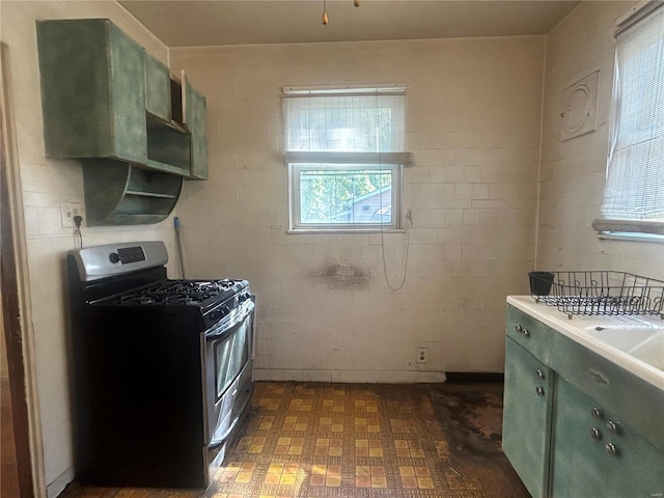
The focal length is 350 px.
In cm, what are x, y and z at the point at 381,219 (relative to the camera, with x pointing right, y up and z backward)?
(39, 23, -280)

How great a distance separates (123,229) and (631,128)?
288 cm

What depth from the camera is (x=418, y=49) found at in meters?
2.64

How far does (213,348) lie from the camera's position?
176cm

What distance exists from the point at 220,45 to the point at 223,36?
0.14 metres

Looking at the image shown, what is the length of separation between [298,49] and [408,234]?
1.64m

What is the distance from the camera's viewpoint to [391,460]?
197 cm

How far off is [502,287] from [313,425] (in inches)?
68.6

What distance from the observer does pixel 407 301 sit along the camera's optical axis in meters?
2.81

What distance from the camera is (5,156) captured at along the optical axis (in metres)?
1.49

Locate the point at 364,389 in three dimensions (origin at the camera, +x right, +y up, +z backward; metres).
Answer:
(0.26, -1.10, -2.77)

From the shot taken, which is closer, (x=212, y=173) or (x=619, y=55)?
(x=619, y=55)

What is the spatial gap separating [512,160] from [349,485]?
2418 millimetres

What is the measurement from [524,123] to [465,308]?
4.79 ft

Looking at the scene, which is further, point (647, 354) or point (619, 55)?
point (619, 55)

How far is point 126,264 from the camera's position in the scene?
2047 millimetres

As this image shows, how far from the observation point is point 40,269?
1624 millimetres

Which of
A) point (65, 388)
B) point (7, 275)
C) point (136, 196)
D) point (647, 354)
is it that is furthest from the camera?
point (136, 196)

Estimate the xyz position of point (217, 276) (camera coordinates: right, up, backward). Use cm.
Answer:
(-93, -22, -287)

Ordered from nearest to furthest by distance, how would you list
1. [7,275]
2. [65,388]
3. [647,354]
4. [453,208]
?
[647,354] → [7,275] → [65,388] → [453,208]

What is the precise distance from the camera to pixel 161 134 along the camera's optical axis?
2.41 m

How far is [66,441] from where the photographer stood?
1797 mm

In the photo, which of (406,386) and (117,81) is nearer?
(117,81)
